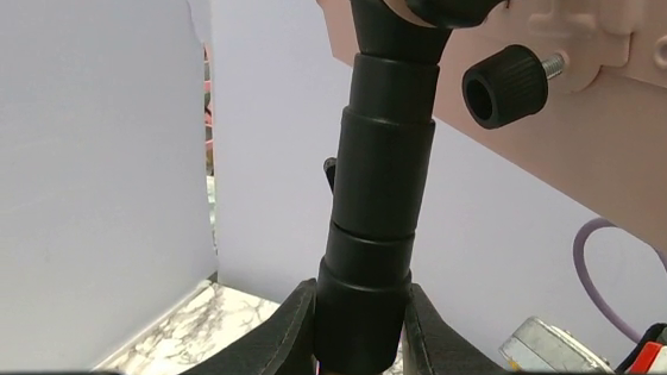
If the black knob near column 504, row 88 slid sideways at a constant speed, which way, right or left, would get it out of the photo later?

left

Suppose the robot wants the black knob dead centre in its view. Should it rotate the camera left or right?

right

